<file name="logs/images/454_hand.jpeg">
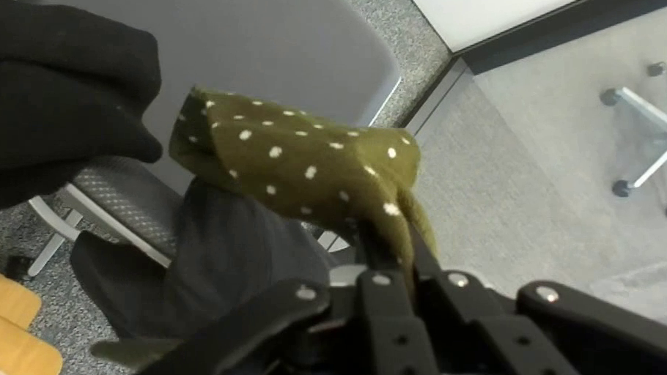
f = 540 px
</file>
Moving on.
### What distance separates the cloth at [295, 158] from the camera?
0.16 meters or so.

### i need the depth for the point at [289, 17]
Its depth is about 0.79 meters.

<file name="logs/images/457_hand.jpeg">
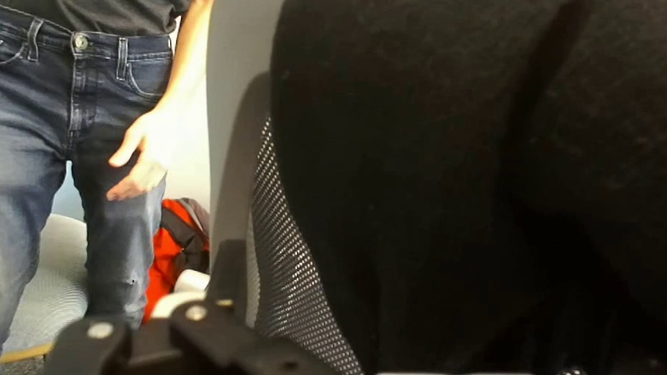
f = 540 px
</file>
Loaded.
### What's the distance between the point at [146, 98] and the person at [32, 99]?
It's about 0.15 meters.

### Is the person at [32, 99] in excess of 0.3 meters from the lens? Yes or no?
Yes.

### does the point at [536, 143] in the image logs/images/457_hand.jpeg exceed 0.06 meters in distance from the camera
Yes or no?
Yes.

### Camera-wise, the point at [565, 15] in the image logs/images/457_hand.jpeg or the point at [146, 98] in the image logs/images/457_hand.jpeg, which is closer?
The point at [565, 15] in the image logs/images/457_hand.jpeg sits closer.

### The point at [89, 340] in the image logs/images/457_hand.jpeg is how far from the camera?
Its depth is about 0.10 meters.

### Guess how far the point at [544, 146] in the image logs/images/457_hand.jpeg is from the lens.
The depth is 0.10 meters.

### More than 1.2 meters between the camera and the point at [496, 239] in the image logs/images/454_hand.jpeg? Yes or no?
Yes.

